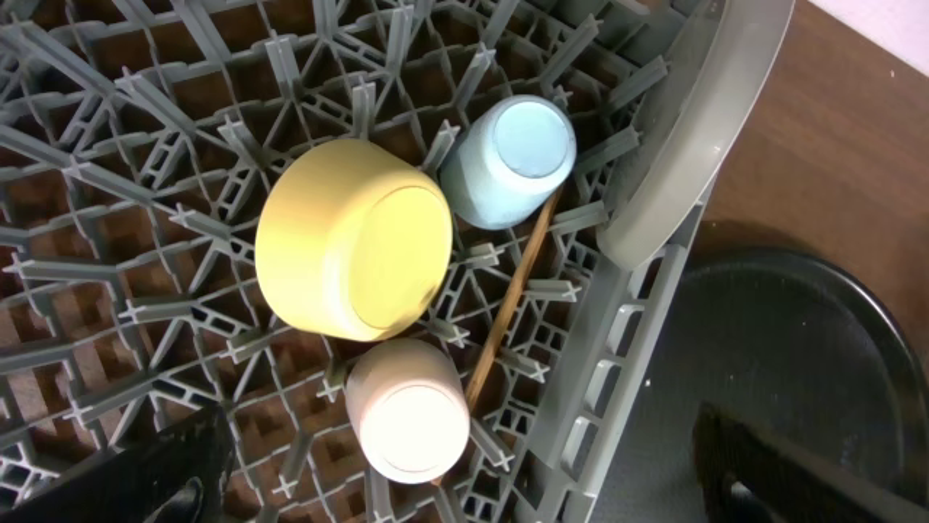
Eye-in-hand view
**Question:** Planning a pinch grasp on the yellow bowl: how wide is it?
**Answer:** Somewhere near 10.9 cm.

**Question:** How far is the yellow bowl from me, looking through this camera?
**Answer:** About 22.6 cm.

